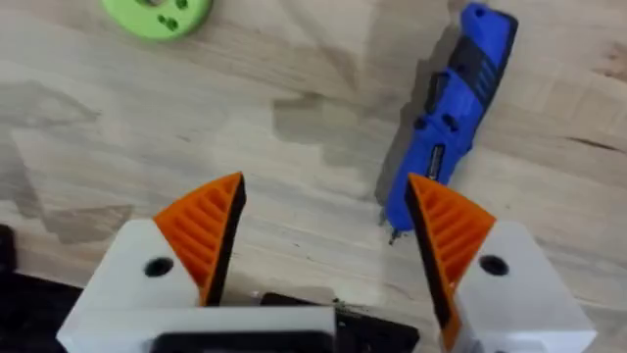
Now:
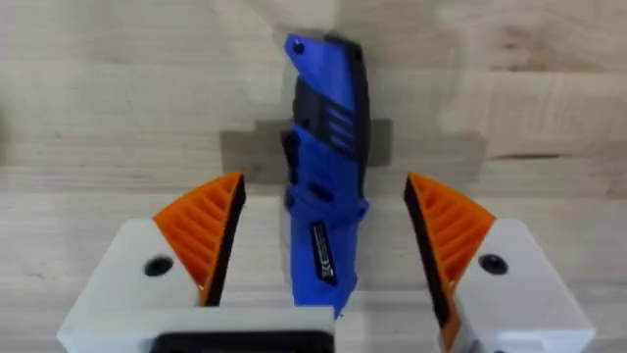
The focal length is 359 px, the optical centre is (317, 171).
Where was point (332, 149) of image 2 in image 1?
[473, 92]
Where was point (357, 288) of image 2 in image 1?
hidden
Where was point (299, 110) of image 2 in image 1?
[455, 59]
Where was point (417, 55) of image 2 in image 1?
[544, 44]
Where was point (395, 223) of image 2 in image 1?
[477, 170]
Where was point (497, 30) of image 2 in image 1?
[607, 41]
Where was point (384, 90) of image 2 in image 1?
[510, 64]
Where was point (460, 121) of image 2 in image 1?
[555, 103]
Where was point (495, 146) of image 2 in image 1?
[572, 130]
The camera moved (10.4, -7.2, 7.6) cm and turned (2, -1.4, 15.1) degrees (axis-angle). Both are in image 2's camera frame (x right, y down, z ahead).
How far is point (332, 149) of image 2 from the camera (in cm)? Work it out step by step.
In image 1: (473, 92)
Lens distortion: small
Corrected for the turn = (473, 92) rotated by (-2, 1.4, -15.1) degrees = (457, 65)
Disparity in x = 457 − 332 = 125 px
Pixels from centre = 457 − 317 = 140 px
Depth = (focal length × move right − pixels from centre × move ahead) ÷ disparity = (359 × 10.4 − 140 × 7.6) ÷ 125 = (3733.6 − 1064) ÷ 125 = 2669.6 ÷ 125 = 21.4 cm
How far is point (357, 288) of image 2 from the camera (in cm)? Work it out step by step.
In image 1: hidden, so can't triangulate
Depth by eye ≈ 30.6 cm
